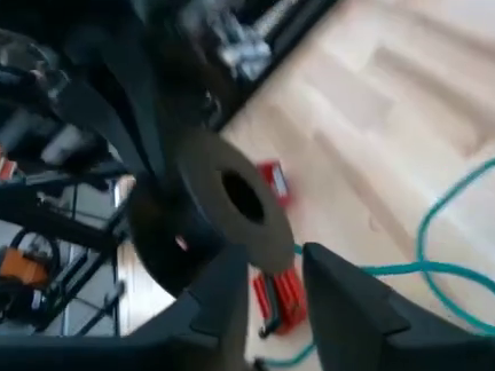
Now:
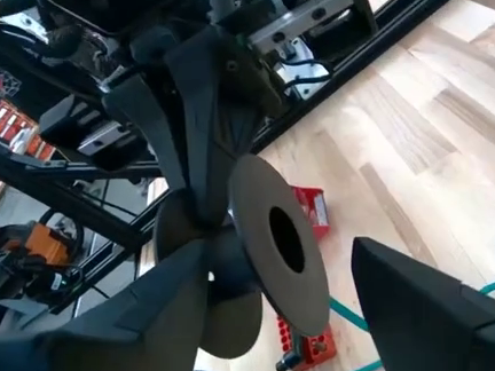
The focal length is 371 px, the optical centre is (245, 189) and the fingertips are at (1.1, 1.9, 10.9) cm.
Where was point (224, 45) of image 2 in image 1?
[152, 34]
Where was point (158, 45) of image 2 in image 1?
[90, 43]
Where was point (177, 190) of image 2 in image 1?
[140, 176]
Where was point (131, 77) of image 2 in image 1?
[74, 81]
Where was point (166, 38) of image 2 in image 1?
[96, 35]
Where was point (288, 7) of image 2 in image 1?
out of view
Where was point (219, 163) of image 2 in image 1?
[168, 139]
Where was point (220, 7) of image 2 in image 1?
out of view
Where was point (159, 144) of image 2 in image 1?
[115, 137]
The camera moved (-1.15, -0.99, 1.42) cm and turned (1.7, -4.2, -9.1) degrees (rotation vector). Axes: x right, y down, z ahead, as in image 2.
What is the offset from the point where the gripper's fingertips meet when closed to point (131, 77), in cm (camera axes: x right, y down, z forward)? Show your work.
Same point in image 1: (74, 81)
Lens distortion: small
With the camera's turn undone = (74, 81) rotated by (-1.7, 4.2, 9.1) degrees = (125, 73)
Parallax in x = 125 - 131 = -6 px, too small to triangulate
Depth ≈ 17.2 cm
Right of the camera = (x - centre x) · depth / focal length = (131 - 245) · 17.2 / 371 = -5.3 cm
Down from the camera = (y - centre y) · depth / focal length = (77 - 189) · 17.2 / 371 = -5.2 cm
From the fingertips = (right, down, depth) - fingertips = (-5.3, -5.2, 17.2) - (1.1, 1.9, 10.9) = (-6.4, -7.1, 6.3) cm
Would closing now pinch that exact spot? no
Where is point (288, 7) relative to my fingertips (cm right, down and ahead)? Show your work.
Same point in image 1: out of view, so can't triangulate
Depth ≈ 16.9 cm
Right of the camera = (x - centre x) · depth / focal length = (288 - 245) · 16.9 / 371 = 2.0 cm
Down from the camera = (y - centre y) · depth / focal length = (7 - 189) · 16.9 / 371 = -8.3 cm
From the fingertips = (right, down, depth) - fingertips = (2.0, -8.3, 16.9) - (1.1, 1.9, 10.9) = (0.9, -10.2, 6.0) cm
Would closing now pinch that exact spot? no
